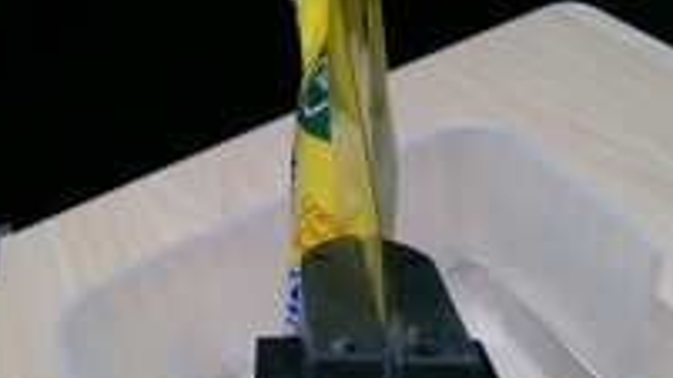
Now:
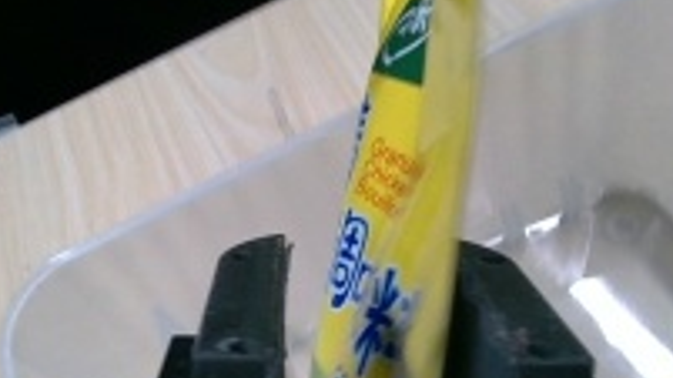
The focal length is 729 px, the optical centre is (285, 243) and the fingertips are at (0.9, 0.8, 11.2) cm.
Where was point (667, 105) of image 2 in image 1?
[482, 200]
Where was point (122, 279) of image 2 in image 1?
[133, 308]
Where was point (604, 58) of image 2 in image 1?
[440, 170]
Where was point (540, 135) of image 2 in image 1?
[406, 219]
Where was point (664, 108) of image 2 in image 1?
[480, 202]
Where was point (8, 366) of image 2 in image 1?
[59, 369]
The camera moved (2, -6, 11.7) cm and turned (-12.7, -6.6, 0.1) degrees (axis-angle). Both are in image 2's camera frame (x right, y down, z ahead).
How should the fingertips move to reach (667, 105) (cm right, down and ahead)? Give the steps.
Same point in image 1: (482, 200)
Lens distortion: small
Corrected for the turn = (482, 200) rotated by (12.7, 6.6, -0.1) degrees = (586, 27)
Shift in x = 586 - 667 = -81 px
Pixels from centre = 586 - 285 = 301 px
Depth = (focal length × move right - pixels from centre × move ahead) / shift = (729 × 2 - 301 × 11.7) / (-81) = (1458 - 3521.7) / (-81) = -2063.7 / (-81) = 25.5 cm
Right of the camera = (x - centre x) × depth / focal length = (667 - 285) × 25.5 / 729 = 13.4 cm
Down from the camera = (y - centre y) × depth / focal length = (105 - 243) × 25.5 / 729 = -4.8 cm
From the fingertips = (right, down, depth) - fingertips = (13.4, -4.8, 25.5) - (0.9, 0.8, 11.2) = (12.5, -5.6, 14.3) cm
Between the fingers? no
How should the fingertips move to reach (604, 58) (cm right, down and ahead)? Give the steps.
Same point in image 1: (440, 170)
Lens distortion: small
Corrected for the turn = (440, 170) rotated by (12.7, 6.6, -0.1) degrees = (541, -6)
Shift in y = -6 - 58 = -64 px
Pixels from centre = -6 - 243 = -249 px
Depth = (focal length × move down - pixels from centre × move ahead) / shift = (729 × (-6) - (-249) × 11.7) / (-64) = (-4374 - (-2913.3)) / (-64) = -1460.7 / (-64) = 22.8 cm
Right of the camera = (x - centre x) × depth / focal length = (604 - 285) × 22.8 / 729 = 10.0 cm
Down from the camera = (y - centre y) × depth / focal length = (58 - 243) × 22.8 / 729 = -5.8 cm
From the fingertips = (right, down, depth) - fingertips = (10.0, -5.8, 22.8) - (0.9, 0.8, 11.2) = (9.1, -6.6, 11.6) cm
Between the fingers? no
